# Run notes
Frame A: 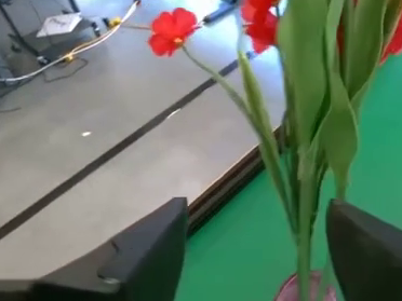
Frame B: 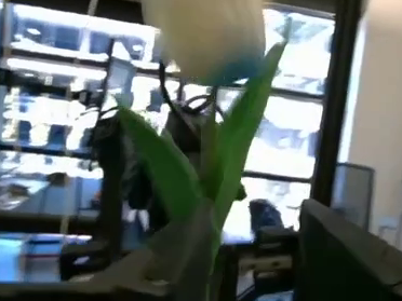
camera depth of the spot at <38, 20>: 3.23 metres
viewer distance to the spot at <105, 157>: 0.60 metres
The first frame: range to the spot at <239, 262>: 0.34 metres
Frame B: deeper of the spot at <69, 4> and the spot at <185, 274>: the spot at <69, 4>
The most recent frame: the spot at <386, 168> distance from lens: 3.41 metres
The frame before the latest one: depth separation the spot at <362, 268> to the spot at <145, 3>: 3.43 metres
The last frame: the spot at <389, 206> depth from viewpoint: 3.41 metres
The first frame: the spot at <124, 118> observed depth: 2.23 metres
